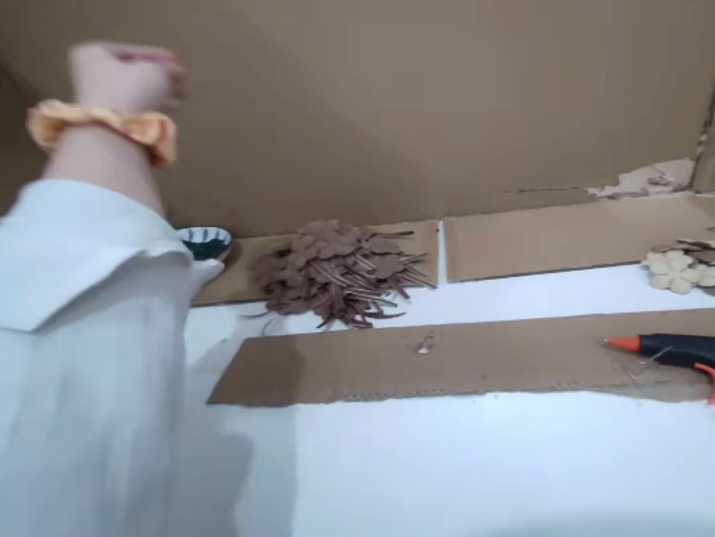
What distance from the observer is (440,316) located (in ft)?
1.315

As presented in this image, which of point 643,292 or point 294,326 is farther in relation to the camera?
point 294,326

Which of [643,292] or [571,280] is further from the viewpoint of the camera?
[571,280]

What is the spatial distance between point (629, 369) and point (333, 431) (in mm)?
224

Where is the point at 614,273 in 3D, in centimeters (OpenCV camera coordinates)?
(25.6, 0.9, 38.1)

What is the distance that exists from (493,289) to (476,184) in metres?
0.231

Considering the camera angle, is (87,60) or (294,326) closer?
(87,60)

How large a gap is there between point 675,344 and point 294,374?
0.302m

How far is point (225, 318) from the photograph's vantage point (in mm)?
494

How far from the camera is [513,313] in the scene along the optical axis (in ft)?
1.248

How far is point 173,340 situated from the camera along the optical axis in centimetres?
22.0

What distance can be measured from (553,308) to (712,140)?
369mm

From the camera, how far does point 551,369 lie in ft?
1.023

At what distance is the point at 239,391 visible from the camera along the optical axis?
38.8 cm

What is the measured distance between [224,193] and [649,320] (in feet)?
1.958

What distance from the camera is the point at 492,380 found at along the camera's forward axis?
322 mm

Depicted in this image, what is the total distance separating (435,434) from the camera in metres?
0.300

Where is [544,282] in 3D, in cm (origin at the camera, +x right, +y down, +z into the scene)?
(18.8, 2.1, 40.0)

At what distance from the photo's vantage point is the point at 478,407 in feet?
1.010

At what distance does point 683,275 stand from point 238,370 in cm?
41.6

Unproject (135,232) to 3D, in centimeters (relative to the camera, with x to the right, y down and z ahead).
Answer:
(-9.6, -2.3, 22.0)

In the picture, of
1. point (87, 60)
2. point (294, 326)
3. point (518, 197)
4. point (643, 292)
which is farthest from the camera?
point (518, 197)

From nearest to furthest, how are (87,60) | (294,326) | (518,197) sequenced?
1. (87,60)
2. (294,326)
3. (518,197)
